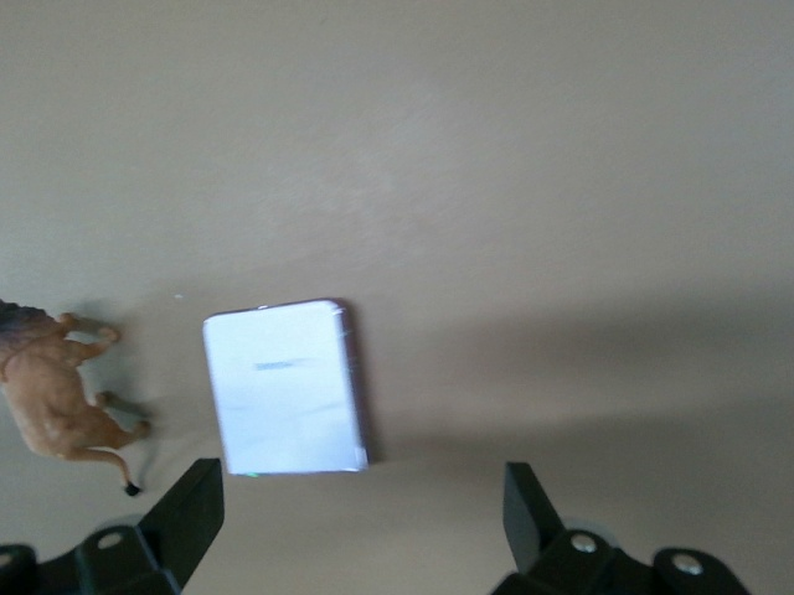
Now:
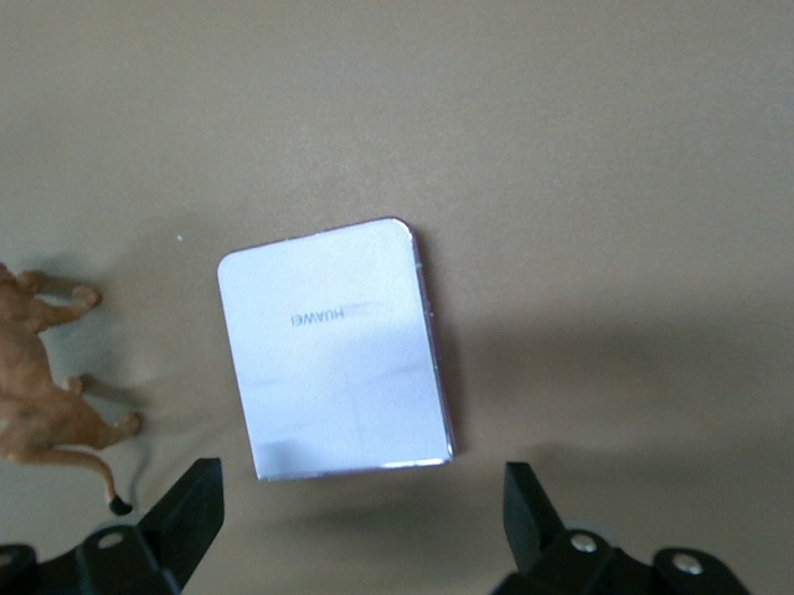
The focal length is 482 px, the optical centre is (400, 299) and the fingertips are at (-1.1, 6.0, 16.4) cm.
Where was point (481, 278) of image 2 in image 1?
[396, 339]
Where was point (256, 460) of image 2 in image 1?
[230, 462]
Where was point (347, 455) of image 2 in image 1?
[296, 462]
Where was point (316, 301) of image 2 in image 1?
[272, 355]
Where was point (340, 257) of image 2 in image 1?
[289, 325]
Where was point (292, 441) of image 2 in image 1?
[255, 450]
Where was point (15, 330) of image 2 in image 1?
[62, 367]
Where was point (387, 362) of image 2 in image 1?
[320, 400]
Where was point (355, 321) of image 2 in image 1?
[297, 370]
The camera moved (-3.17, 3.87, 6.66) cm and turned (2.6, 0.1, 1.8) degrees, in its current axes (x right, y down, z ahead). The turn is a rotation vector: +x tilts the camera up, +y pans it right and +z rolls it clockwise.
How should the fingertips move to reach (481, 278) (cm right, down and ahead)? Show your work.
In image 1: (396, 339)
Lens distortion: small
Without the rotation = (396, 339) rotated by (-2.6, -0.1, -1.8) degrees = (397, 361)
Shift in x = 397 - 481 = -84 px
Pixels from centre = 397 - 400 = -3 px
Depth = (focal length × move right - pixels from centre × move ahead) / shift = (482 × (-3.17) - (-3) × 6.66) / (-84) = (-1527.94 - (-19.98)) / (-84) = -1507.96 / (-84) = 18.0 cm
Right of the camera = (x - centre x) × depth / focal length = (481 - 400) × 18.0 / 482 = 3.0 cm
Down from the camera = (y - centre y) × depth / focal length = (278 - 299) × 18.0 / 482 = -0.8 cm
From the fingertips = (right, down, depth) - fingertips = (3.0, -0.8, 18.0) - (-1.1, 6.0, 16.4) = (4.1, -6.8, 1.6) cm
Would closing now pinch that exact spot? no
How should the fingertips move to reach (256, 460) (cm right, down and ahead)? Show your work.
In image 1: (230, 462)
Lens distortion: small
Without the rotation = (230, 462) rotated by (-2.6, -0.1, -1.8) degrees = (232, 492)
Shift in y = 492 - 460 = 32 px
Pixels from centre = 492 - 299 = 193 px
Depth = (focal length × move down - pixels from centre × move ahead) / shift = (482 × 3.87 - 193 × 6.66) / 32 = (1865.34 - 1285.38) / 32 = 579.96 / 32 = 18.1 cm
Right of the camera = (x - centre x) × depth / focal length = (256 - 400) × 18.1 / 482 = -5.4 cm
Down from the camera = (y - centre y) × depth / focal length = (460 - 299) × 18.1 / 482 = 6.0 cm
From the fingertips = (right, down, depth) - fingertips = (-5.4, 6.0, 18.1) - (-1.1, 6.0, 16.4) = (-4.3, 0.0, 1.7) cm
Would closing now pinch that exact spot? no
